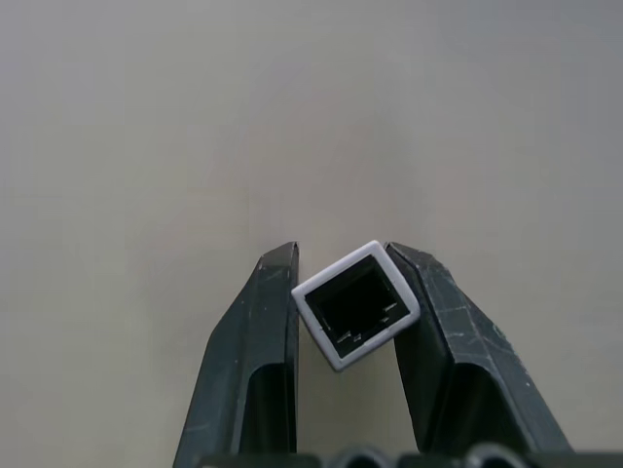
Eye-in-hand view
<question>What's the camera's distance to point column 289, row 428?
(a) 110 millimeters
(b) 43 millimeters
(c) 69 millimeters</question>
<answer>c</answer>
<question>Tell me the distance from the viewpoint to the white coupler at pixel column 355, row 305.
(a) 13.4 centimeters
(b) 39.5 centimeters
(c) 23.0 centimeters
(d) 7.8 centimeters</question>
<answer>d</answer>
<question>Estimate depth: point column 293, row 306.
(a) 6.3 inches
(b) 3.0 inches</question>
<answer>b</answer>
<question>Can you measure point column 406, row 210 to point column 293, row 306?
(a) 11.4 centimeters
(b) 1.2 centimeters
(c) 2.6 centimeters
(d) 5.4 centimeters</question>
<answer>d</answer>
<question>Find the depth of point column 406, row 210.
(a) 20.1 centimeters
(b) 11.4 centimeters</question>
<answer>b</answer>
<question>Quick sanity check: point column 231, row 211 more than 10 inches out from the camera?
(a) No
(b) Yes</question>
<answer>a</answer>
